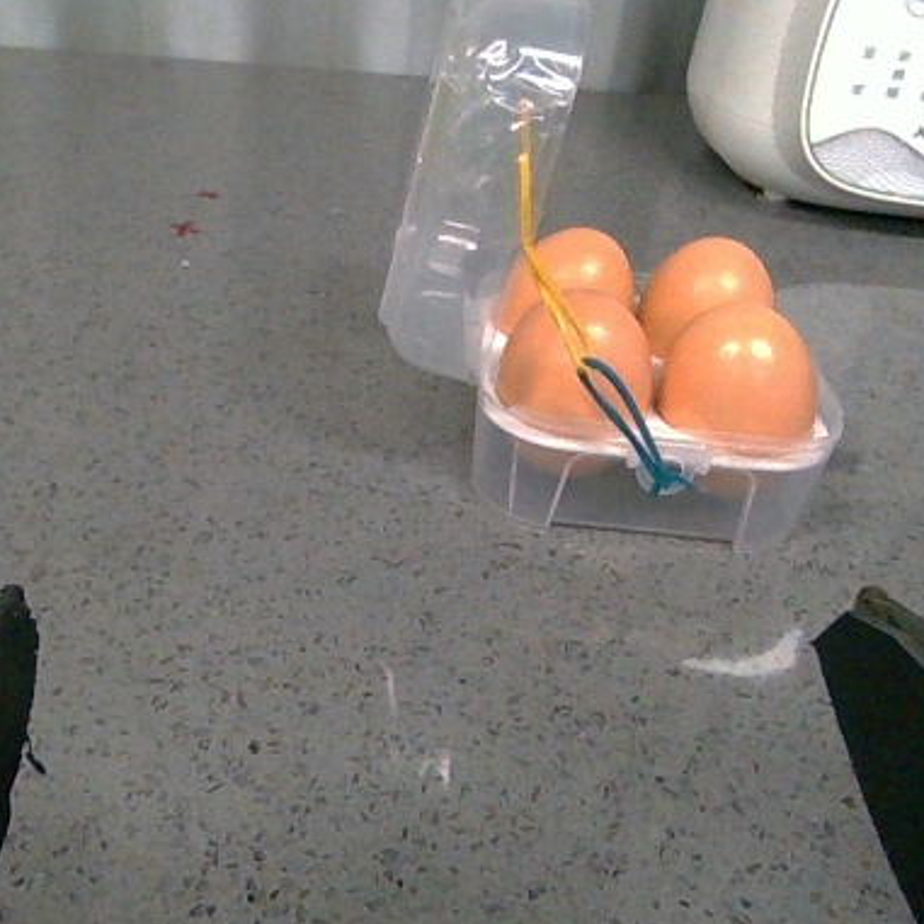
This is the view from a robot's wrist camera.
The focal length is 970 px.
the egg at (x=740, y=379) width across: 4 cm.
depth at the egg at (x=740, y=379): 25 cm.
